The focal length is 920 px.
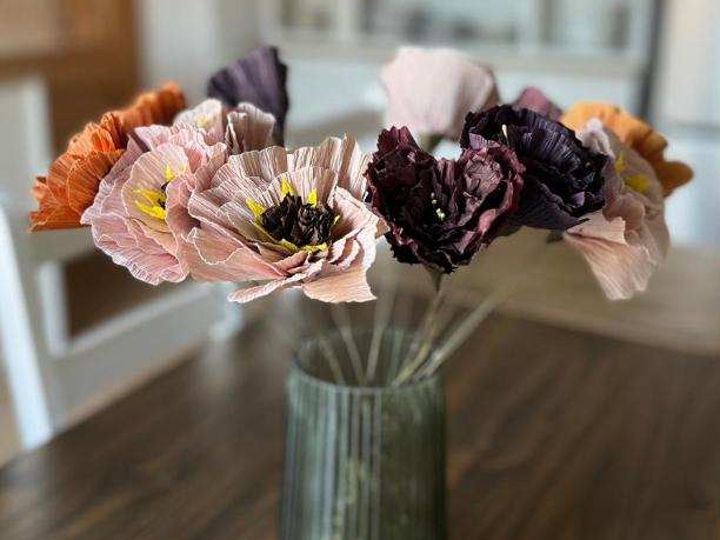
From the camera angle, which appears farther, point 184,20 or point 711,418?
point 184,20

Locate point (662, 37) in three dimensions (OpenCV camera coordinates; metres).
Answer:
(1.06, -0.82, 3.18)

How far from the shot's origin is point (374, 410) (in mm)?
658

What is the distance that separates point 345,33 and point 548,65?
99 centimetres

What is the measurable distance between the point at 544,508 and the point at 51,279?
7.14ft

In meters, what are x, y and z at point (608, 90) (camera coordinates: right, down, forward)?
(0.92, -0.67, 3.37)

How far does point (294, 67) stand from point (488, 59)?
2.92ft

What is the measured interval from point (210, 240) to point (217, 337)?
0.94 m

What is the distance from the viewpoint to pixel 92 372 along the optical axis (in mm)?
1161

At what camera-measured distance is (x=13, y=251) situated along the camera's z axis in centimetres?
105

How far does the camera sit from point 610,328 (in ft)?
4.37

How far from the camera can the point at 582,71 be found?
3390 millimetres

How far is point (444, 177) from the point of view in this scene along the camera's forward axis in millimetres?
548

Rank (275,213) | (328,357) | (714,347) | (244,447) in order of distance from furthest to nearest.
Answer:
(714,347) > (244,447) > (328,357) > (275,213)

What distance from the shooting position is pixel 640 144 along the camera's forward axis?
0.70 m

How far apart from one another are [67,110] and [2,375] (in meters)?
1.18

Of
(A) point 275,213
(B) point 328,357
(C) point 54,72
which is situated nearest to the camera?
(A) point 275,213

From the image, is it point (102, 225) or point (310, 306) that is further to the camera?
point (310, 306)

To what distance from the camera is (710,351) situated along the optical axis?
1266mm

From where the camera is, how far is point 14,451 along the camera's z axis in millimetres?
2382

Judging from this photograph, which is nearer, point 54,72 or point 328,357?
point 328,357

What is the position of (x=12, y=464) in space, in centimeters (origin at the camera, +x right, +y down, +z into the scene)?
(-36, 20, 96)

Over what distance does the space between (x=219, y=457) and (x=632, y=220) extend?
0.57 meters
